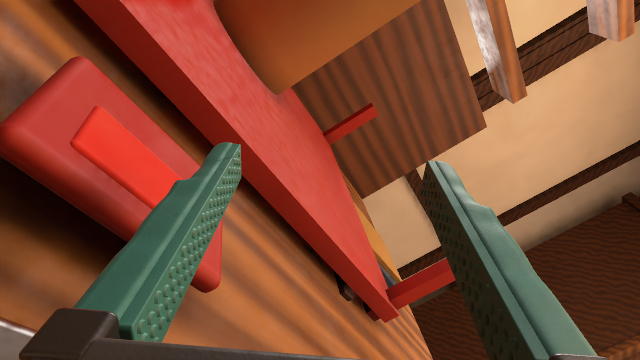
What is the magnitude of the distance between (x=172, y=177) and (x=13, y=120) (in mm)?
79

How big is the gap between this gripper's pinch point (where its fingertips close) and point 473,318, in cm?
8.5

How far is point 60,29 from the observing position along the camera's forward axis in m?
0.255

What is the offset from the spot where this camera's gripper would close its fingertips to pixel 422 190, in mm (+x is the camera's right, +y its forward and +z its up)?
(40, -2, -9)

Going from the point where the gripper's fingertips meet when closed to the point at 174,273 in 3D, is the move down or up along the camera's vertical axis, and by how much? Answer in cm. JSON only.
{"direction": "down", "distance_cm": 2.8}

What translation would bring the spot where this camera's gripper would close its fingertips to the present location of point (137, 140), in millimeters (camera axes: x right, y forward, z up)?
(-101, 29, 16)

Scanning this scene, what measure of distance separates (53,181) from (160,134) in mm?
86

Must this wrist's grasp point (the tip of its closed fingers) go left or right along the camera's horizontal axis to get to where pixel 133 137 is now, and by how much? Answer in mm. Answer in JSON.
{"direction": "left", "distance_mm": 103}

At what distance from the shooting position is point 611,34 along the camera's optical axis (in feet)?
3.844

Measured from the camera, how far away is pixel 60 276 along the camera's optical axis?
15.9cm

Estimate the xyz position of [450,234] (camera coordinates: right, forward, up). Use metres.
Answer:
(0.045, 0.129, -0.019)

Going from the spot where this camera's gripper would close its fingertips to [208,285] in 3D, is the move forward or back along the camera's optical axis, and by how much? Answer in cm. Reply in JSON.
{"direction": "forward", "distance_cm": 2.8}

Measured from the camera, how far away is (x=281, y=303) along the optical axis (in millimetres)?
329

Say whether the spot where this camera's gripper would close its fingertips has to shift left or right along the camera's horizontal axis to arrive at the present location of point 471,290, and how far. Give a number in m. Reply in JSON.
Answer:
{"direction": "right", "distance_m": 0.038}

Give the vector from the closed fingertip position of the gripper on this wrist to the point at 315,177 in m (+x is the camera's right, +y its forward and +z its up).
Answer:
(-0.012, 0.392, -0.001)

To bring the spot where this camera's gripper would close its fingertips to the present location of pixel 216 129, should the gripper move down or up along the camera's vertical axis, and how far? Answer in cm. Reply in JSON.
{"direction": "up", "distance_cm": 4.0}

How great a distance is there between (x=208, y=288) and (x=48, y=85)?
120mm

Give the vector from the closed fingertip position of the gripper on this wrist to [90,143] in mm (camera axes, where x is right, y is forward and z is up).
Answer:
(-105, -5, 11)

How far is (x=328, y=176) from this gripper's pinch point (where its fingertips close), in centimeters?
50.6

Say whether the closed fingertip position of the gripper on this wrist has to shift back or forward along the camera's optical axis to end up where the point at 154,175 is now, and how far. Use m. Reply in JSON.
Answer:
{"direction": "forward", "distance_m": 0.026}
